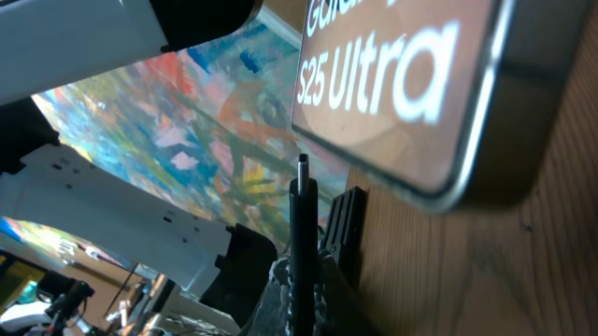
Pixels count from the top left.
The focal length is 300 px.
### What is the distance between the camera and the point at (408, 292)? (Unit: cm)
around 30.5 centimeters

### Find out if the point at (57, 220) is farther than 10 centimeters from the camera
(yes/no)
yes

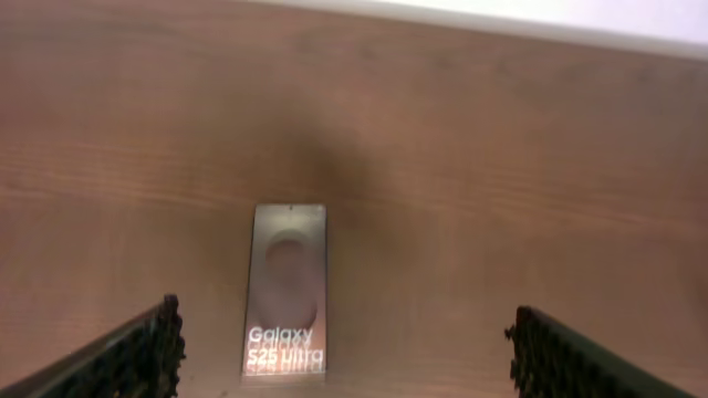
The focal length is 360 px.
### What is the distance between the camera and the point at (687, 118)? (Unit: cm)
around 53.3 centimeters

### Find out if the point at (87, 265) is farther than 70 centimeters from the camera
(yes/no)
no

